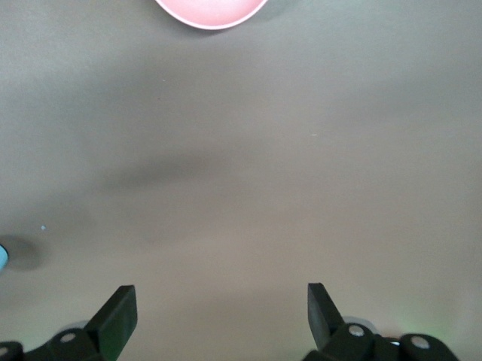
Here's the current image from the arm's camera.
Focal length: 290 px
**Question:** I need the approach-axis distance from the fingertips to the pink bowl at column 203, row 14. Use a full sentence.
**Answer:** The approach-axis offset between the TCP and the pink bowl at column 203, row 14 is 15.7 centimetres.

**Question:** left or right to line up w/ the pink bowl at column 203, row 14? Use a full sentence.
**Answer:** The pink bowl at column 203, row 14 is positioned to the gripper's left.

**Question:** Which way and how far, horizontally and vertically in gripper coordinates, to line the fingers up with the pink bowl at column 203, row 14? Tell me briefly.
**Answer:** The gripper should go 2.8 centimetres left and 21.4 centimetres up.

